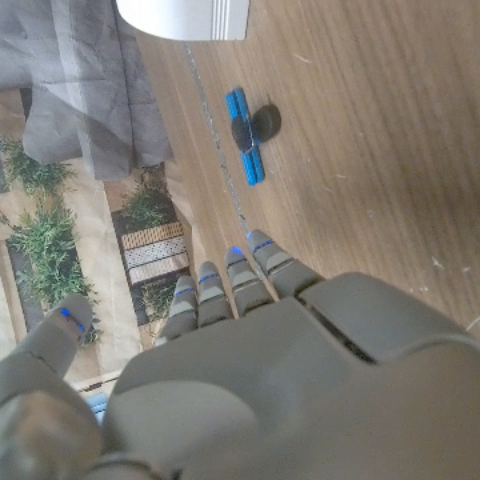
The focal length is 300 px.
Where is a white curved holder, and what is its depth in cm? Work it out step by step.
Location: (194, 20)
Endpoints: (127, 20), (246, 20)
Apparent size = 246 - 127 = 119 px
Physical size ≈ 8.4 cm
Depth = focal length × physical size / apparent size = 300 × 8.4 / 119 = 21.2 cm
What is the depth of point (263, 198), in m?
0.28
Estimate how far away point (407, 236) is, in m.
0.15
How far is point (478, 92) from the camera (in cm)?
10.3
